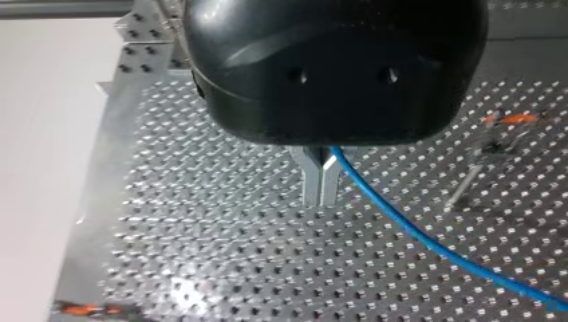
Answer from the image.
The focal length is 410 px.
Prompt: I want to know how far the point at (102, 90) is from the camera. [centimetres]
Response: approximately 55.5 cm

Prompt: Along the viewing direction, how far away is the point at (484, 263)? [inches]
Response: approximately 15.6 in

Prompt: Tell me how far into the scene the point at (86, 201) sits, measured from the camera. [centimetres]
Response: approximately 46.7 cm

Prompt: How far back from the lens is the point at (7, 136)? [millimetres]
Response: approximately 535 mm

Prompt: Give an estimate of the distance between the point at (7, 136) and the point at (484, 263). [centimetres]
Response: approximately 59.0 cm

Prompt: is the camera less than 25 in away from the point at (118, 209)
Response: yes

